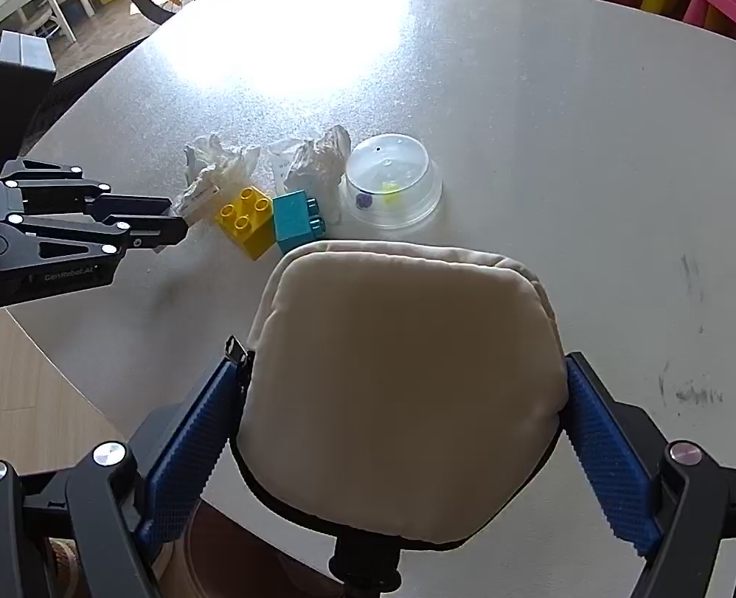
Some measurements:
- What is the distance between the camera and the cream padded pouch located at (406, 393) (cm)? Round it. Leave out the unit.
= 10
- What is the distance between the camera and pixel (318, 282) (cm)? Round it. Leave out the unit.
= 11
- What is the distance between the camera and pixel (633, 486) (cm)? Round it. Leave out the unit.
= 7
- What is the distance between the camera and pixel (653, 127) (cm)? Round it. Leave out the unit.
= 26
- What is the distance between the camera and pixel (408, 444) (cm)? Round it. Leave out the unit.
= 10
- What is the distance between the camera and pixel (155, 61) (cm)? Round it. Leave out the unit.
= 43
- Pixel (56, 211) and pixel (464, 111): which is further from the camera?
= pixel (464, 111)
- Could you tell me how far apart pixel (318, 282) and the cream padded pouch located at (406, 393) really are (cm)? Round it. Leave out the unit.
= 3
